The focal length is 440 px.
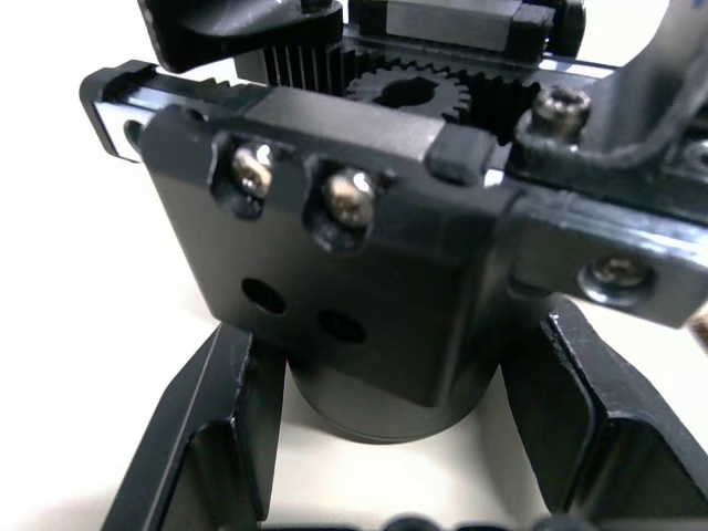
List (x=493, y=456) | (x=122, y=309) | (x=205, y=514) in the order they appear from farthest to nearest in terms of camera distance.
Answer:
(x=122, y=309) → (x=493, y=456) → (x=205, y=514)

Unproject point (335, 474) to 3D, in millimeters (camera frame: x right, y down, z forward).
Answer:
(-3, 42, 84)

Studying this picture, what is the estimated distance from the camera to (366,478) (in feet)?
0.28

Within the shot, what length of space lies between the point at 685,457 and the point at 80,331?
11.7 cm

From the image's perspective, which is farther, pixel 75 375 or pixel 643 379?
pixel 75 375

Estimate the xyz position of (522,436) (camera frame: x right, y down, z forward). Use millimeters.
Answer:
(30, 30, 74)

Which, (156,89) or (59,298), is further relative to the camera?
(59,298)

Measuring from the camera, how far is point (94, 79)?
0.06 metres

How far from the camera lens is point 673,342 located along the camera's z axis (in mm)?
97

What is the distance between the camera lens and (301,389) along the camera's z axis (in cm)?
8.3

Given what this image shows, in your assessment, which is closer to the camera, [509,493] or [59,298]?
[509,493]

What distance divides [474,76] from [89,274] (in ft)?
0.34

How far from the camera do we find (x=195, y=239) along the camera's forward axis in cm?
5.4

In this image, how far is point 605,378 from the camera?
61mm

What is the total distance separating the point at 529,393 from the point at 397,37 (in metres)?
0.06

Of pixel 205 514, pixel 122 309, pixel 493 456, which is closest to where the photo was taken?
pixel 205 514

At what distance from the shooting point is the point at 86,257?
0.12 m

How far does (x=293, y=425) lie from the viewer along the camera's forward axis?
0.09 metres

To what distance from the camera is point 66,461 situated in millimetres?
85

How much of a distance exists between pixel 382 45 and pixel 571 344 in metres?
0.06

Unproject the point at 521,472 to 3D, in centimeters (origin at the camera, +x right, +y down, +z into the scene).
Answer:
(3.3, 4.0, 8.2)

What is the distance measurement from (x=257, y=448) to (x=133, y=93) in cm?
5.6

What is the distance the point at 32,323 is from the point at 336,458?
0.08m
